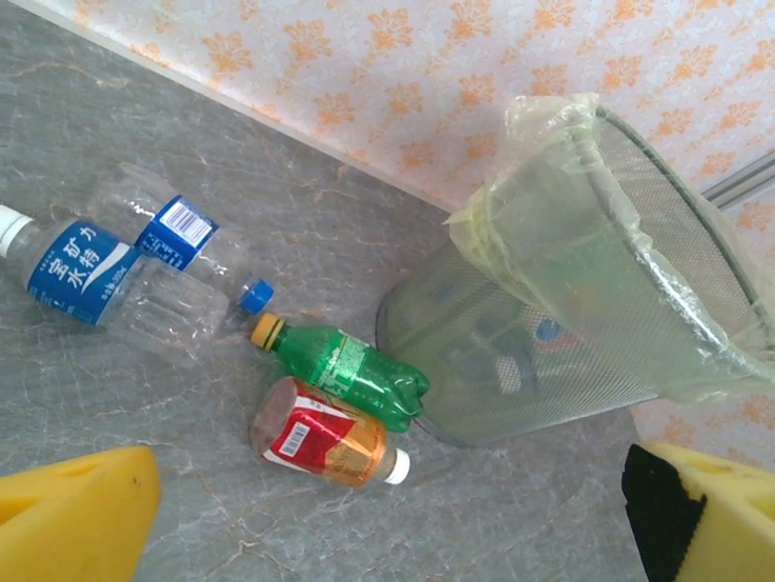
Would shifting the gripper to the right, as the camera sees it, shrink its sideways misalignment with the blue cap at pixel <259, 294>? no
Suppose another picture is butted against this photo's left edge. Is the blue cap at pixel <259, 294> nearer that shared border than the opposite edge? yes
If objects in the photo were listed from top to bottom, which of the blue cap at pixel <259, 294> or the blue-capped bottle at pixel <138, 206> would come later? the blue cap
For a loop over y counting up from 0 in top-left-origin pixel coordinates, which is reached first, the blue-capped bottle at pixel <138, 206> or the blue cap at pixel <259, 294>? the blue-capped bottle
